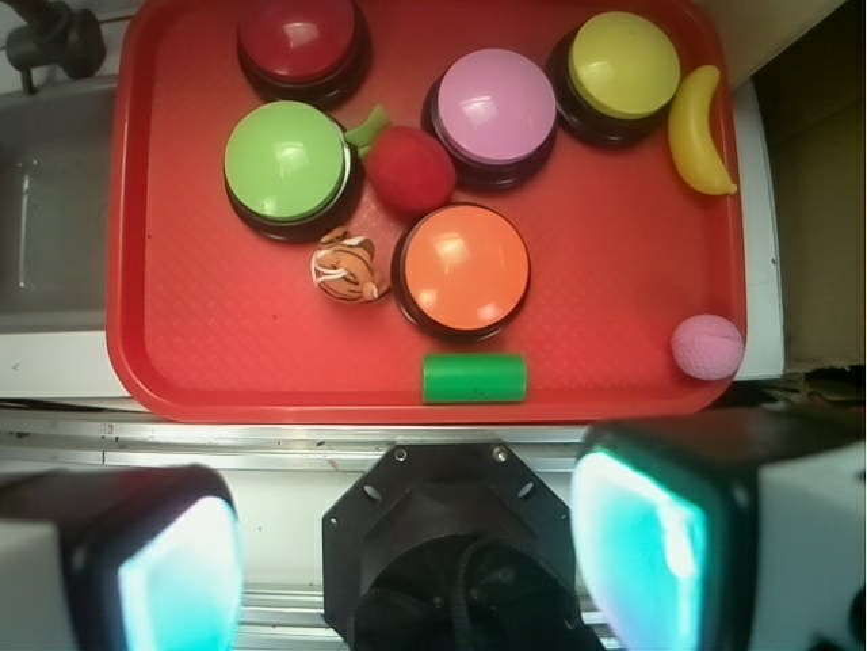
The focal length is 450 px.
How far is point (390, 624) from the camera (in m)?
0.186
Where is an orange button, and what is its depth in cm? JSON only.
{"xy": [462, 266], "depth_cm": 25.5}
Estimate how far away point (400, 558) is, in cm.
19.6
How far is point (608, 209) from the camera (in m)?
0.294
